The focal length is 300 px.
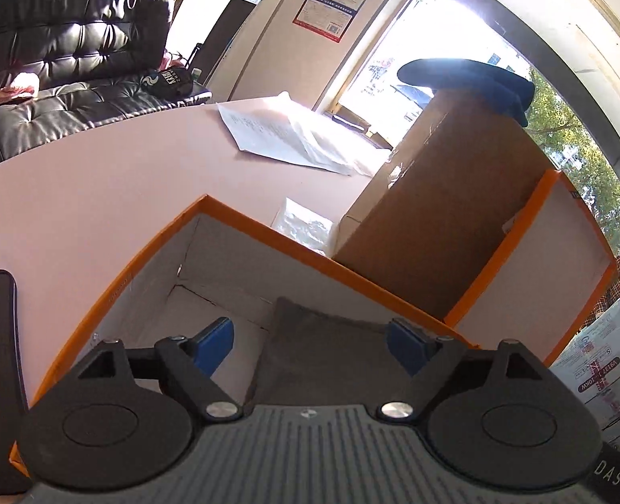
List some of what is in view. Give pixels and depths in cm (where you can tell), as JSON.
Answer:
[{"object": "pink table", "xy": [88, 190], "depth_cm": 26.1}, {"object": "grey cloth", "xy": [324, 350], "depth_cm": 25.0}, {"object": "black phone", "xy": [2, 350]}, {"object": "blue cloth", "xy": [468, 80], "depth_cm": 23.5}, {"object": "clear plastic bag", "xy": [304, 226]}, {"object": "orange-rimmed box", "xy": [244, 226], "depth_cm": 20.9}]

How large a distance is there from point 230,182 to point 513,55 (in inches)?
151.19

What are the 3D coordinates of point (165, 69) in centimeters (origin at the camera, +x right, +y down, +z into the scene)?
(-80.2, -100.8, 129.0)

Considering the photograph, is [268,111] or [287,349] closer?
[287,349]

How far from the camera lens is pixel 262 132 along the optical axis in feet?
1.98

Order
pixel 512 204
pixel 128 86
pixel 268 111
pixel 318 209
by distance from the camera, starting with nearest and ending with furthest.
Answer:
pixel 512 204 < pixel 318 209 < pixel 268 111 < pixel 128 86

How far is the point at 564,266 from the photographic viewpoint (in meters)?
0.28

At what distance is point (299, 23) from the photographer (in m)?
1.25

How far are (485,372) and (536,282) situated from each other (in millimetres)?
309

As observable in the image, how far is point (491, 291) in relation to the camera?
293 mm

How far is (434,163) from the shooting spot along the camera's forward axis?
295 mm

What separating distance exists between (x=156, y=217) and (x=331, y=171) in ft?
1.39

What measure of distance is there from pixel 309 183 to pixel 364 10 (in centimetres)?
128.2

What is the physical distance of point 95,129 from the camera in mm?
332

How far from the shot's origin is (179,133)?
1.437 ft

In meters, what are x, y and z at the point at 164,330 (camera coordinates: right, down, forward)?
(-0.116, 0.062, 0.214)

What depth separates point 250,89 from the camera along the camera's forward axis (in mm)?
1504

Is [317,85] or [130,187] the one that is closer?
[130,187]
